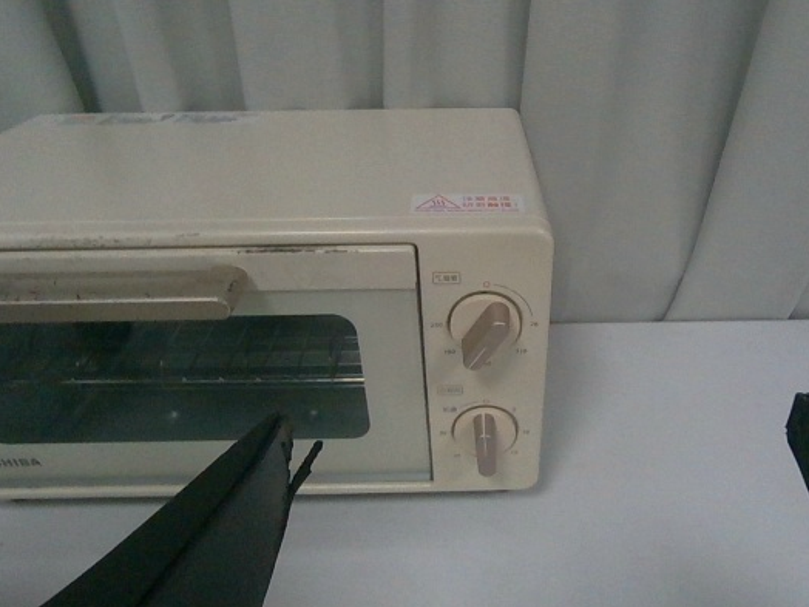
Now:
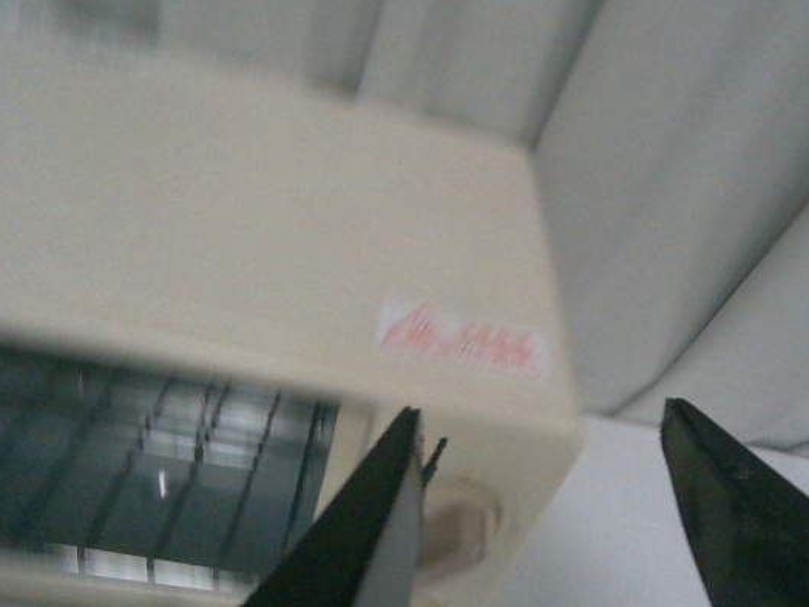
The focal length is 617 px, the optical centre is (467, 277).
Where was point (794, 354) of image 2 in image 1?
[786, 213]
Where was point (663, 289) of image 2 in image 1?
[657, 190]
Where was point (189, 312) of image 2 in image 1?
[301, 216]
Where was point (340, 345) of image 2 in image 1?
[389, 216]
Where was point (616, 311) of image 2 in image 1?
[627, 219]
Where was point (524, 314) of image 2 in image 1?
[507, 187]
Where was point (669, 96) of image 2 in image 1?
[599, 36]
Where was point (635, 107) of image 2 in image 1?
[578, 52]
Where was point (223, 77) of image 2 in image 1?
[291, 115]
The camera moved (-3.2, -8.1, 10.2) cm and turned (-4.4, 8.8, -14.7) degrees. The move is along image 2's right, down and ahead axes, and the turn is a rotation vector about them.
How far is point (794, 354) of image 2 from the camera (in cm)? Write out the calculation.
Match in image 1: (786, 213)
Lens distortion: small
Without the rotation = (786, 213) rotated by (4.4, -8.8, 14.7) degrees = (687, 238)
Parallax in y = 238 - 354 = -116 px
Pixels from centre = 238 - 277 = -39 px
Depth = (focal length * move down - pixels from centre * move ahead) / parallax = (617 * (-8.1) - (-39) * 10.2) / (-116) = (-4997.7 - (-397.8)) / (-116) = -4599.9 / (-116) = 39.7 cm
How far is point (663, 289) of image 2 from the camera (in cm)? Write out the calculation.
Match in image 1: (657, 190)
Lens distortion: small
Without the rotation = (657, 190) rotated by (4.4, -8.8, 14.7) degrees = (581, 184)
Parallax in y = 184 - 289 = -105 px
Pixels from centre = 184 - 277 = -93 px
Depth = (focal length * move down - pixels from centre * move ahead) / parallax = (617 * (-8.1) - (-93) * 10.2) / (-105) = (-4997.7 - (-948.6)) / (-105) = -4049.1 / (-105) = 38.6 cm
